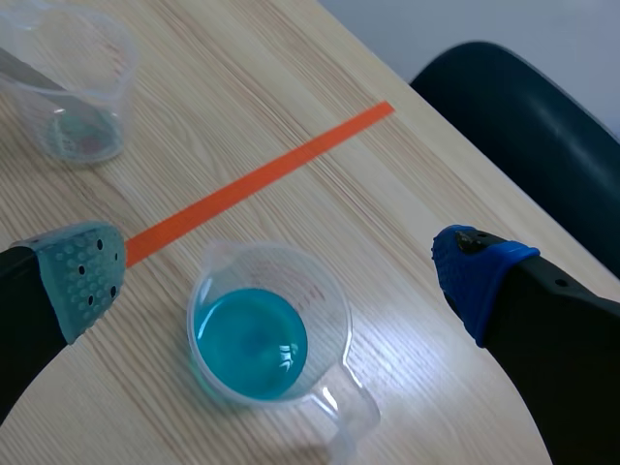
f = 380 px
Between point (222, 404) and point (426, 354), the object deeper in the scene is point (426, 354).
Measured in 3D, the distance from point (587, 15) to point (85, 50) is 128 centimetres.
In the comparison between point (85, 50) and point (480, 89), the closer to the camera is point (85, 50).
